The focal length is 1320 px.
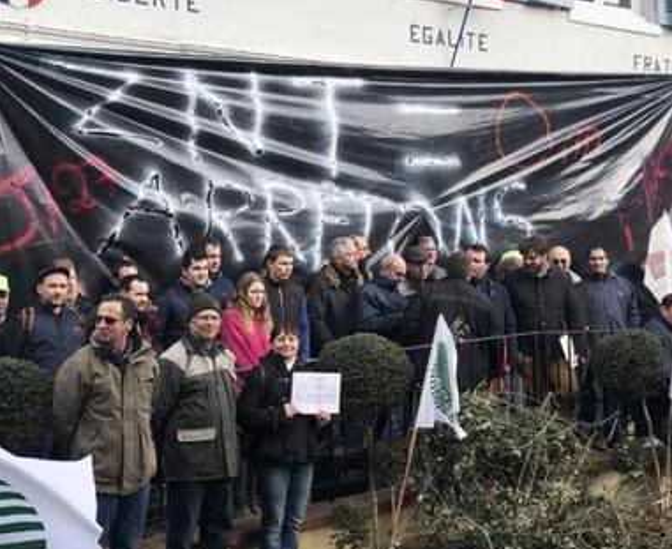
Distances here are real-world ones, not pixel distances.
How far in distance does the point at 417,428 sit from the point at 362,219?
11.3ft

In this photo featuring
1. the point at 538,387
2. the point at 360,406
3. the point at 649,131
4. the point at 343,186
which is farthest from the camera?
the point at 649,131

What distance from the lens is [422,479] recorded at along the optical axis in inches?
298

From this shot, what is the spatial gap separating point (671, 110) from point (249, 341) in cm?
709

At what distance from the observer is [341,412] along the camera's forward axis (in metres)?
7.41

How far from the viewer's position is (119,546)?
6308mm

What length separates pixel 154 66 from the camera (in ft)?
31.7

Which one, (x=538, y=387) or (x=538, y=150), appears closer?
(x=538, y=387)

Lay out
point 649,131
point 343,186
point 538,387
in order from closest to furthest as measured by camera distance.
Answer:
point 538,387 < point 343,186 < point 649,131

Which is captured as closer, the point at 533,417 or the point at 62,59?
the point at 533,417

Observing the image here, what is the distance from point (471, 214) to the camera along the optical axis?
11.2 metres

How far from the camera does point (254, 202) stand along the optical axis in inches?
395

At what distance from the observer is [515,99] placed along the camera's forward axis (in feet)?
38.4

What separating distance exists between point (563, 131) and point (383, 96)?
1973 mm

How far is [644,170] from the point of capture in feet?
41.0

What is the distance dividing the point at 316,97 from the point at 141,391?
15.5 feet

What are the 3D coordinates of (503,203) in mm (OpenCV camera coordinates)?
(1447, -610, 11390)

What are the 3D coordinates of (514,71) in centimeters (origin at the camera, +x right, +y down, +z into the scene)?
(159, -181, 1175)

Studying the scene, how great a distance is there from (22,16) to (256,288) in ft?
11.2

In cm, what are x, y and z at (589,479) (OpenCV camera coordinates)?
(154, 124, 807)

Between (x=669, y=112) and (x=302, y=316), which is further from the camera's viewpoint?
(x=669, y=112)

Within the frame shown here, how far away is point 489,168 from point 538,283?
218 cm

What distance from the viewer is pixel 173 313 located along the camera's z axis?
8061 mm
